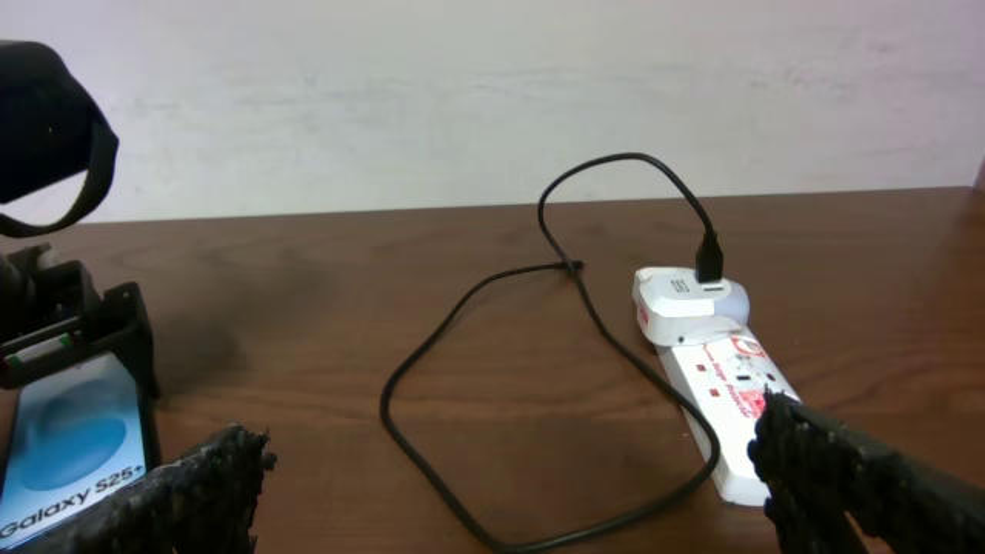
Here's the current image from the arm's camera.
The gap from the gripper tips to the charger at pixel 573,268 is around 39.0cm.
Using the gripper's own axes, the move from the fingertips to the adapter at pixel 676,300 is 12.2cm right, 8.0cm down and 22.0cm forward.
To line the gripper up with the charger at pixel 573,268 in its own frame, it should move 7.8cm right and 12.0cm down.
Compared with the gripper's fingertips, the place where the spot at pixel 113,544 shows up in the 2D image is lower.
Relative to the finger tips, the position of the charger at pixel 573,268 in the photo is higher.
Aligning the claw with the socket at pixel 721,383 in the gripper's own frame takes 13.9cm right and 11.3cm down.
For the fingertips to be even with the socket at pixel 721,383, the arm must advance 17.4cm.
